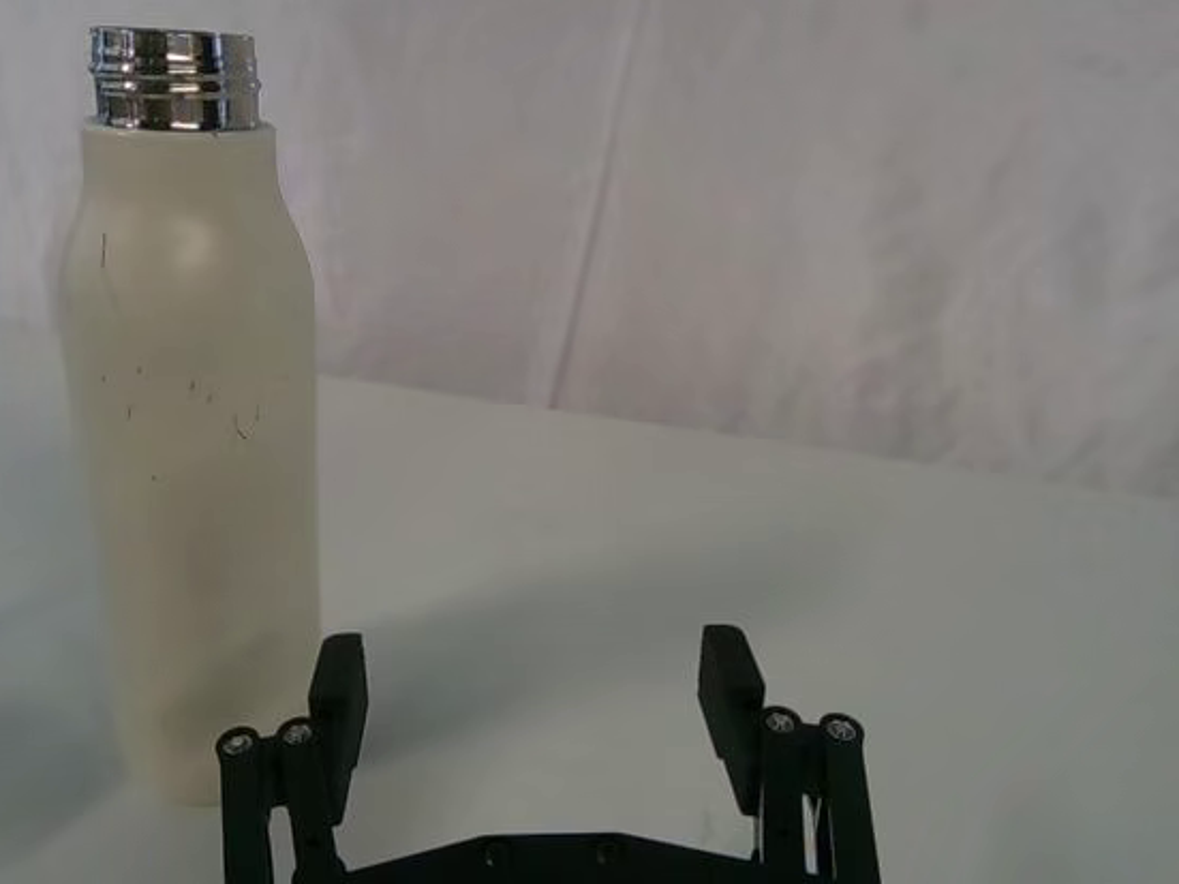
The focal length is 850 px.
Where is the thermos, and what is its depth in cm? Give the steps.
Position in the image: (191, 414)
Edges: (74, 418), (315, 407)
Size in pixels = √((315 − 74)² + (418 − 407)²) = 241 px
True size ≈ 6.2 cm
Depth = focal length × true size ÷ size in pixels = 850 × 6.2 ÷ 241 = 21.9 cm
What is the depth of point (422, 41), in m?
0.553
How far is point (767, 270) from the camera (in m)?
0.555
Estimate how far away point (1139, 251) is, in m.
0.509
